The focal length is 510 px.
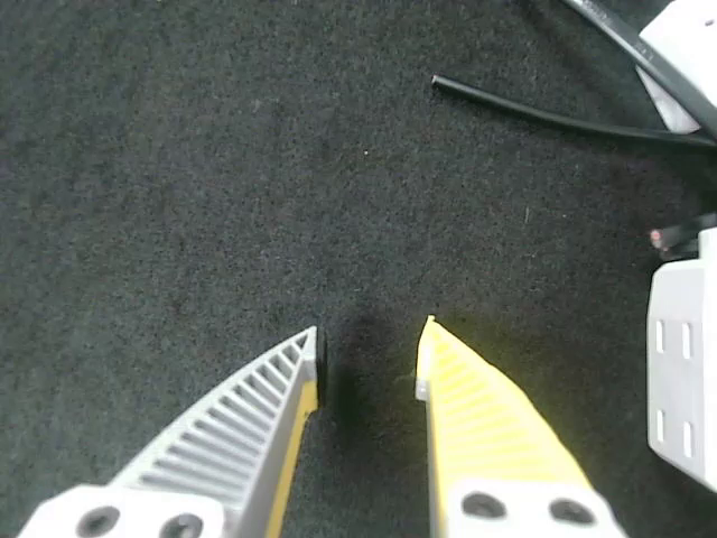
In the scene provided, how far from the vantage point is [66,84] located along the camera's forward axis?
145 mm

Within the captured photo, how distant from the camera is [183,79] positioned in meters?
0.144

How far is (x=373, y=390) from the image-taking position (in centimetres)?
13.5

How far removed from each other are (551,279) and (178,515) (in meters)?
0.106

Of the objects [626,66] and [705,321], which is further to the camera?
[626,66]

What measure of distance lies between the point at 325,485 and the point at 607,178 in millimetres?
111

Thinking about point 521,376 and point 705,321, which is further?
point 521,376

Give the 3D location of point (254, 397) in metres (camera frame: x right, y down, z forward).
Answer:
(-0.018, 0.026, 0.099)

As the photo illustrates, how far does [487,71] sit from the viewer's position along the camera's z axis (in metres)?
0.142

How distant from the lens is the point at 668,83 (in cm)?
12.3

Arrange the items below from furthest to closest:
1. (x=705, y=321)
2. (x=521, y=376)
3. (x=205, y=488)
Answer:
(x=521, y=376)
(x=705, y=321)
(x=205, y=488)

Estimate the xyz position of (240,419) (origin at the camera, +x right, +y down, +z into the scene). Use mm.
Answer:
(-19, 29, 93)

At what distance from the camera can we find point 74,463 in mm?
136

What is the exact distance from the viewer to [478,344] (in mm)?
135

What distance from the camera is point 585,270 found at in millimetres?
136

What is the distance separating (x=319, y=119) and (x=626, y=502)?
0.423ft

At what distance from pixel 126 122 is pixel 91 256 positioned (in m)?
0.038

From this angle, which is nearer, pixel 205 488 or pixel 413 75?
pixel 205 488

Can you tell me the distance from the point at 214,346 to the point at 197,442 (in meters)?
0.051

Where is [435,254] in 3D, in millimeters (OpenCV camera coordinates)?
(24, -2, 137)

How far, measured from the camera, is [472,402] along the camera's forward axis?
9.6 centimetres

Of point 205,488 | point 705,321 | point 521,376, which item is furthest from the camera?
point 521,376

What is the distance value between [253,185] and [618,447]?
0.118 metres
